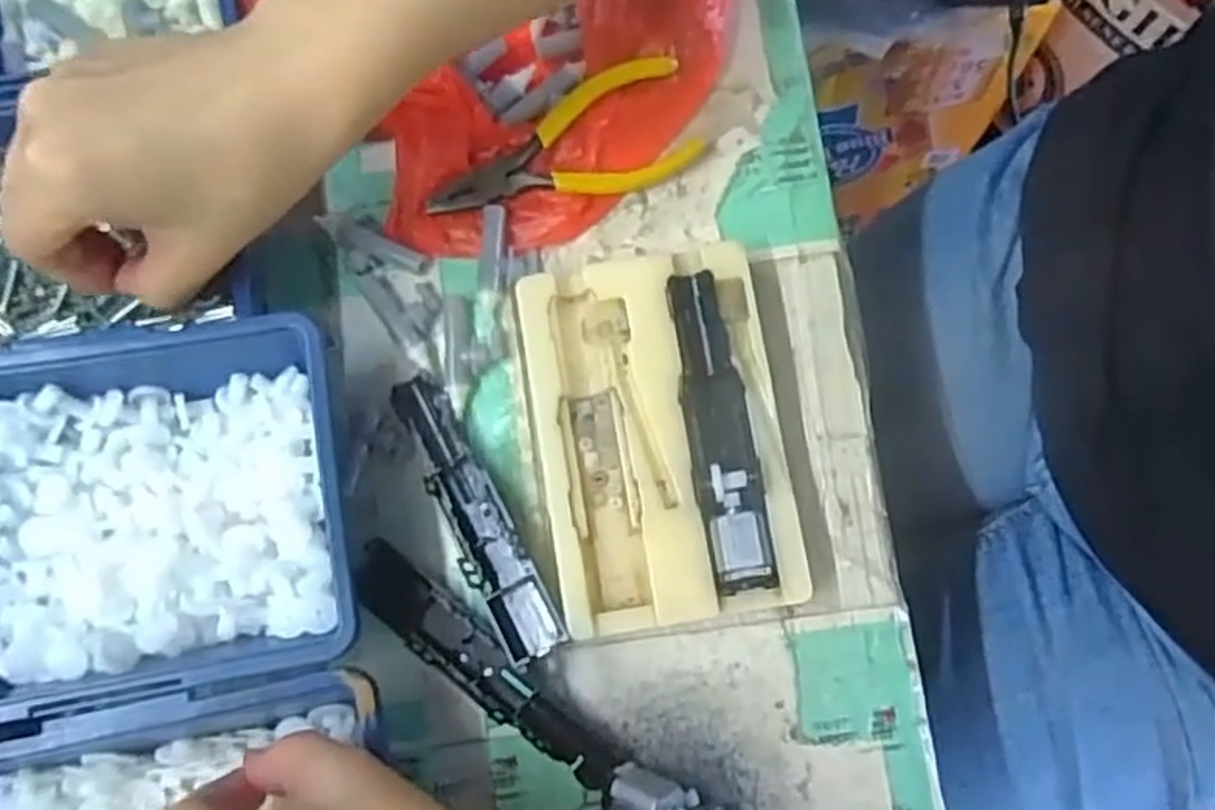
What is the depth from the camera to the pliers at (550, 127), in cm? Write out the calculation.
Opposite edges: (428, 206), (675, 59)
Physical size across the view ≈ 11.7 cm
Apparent size = sqrt((675 - 428)^2 + (206 - 59)^2) = 287 px
Focal length ≈ 880 px
Depth = focal length * physical size / apparent size = 880 * 11.7 / 287 = 35.9 cm
